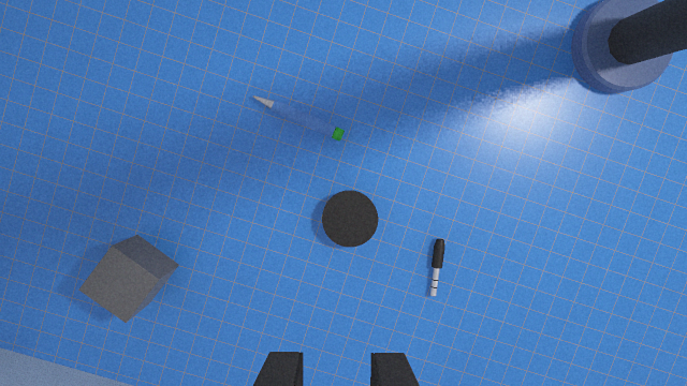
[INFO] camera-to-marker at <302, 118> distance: 0.39 meters
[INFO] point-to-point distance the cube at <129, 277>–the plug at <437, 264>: 0.28 meters
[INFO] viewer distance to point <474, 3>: 0.40 meters
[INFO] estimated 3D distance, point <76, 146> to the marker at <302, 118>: 0.22 meters
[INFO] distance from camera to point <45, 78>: 0.39 meters
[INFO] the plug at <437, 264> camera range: 0.41 meters
